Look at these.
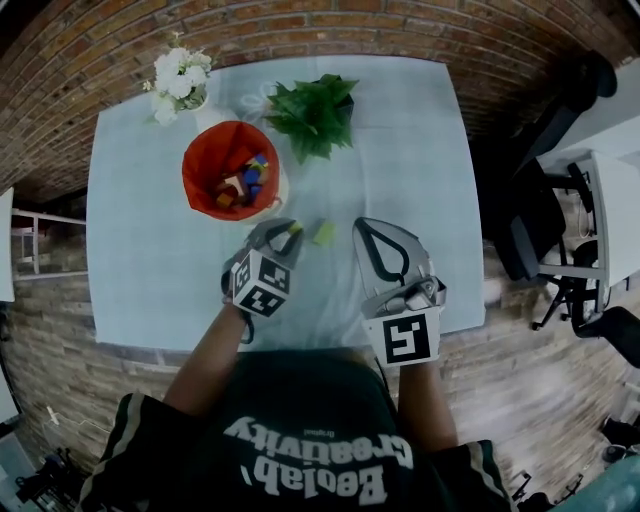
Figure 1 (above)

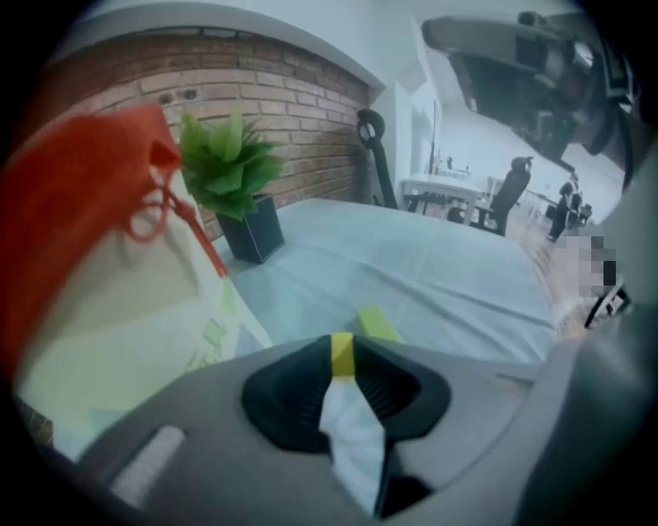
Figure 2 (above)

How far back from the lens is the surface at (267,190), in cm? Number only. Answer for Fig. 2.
53.7

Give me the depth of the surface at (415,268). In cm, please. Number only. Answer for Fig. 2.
26.2

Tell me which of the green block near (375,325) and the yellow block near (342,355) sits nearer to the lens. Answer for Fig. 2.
yellow block

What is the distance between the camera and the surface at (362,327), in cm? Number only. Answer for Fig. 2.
17.3

